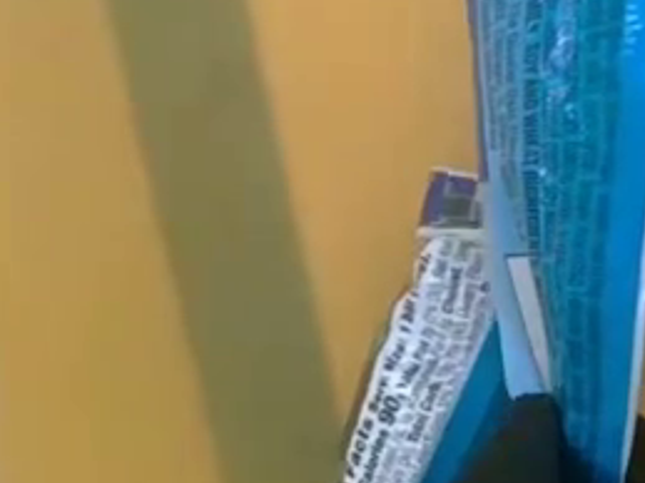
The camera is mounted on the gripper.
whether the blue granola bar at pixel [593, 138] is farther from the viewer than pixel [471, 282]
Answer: no
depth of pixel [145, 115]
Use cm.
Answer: 16.7 centimetres
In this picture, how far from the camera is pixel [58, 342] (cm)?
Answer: 17.5 centimetres
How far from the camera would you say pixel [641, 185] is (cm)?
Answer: 9.1 centimetres
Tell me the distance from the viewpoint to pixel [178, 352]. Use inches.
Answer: 6.7 inches
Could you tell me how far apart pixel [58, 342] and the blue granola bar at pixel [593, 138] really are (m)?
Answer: 0.122 metres
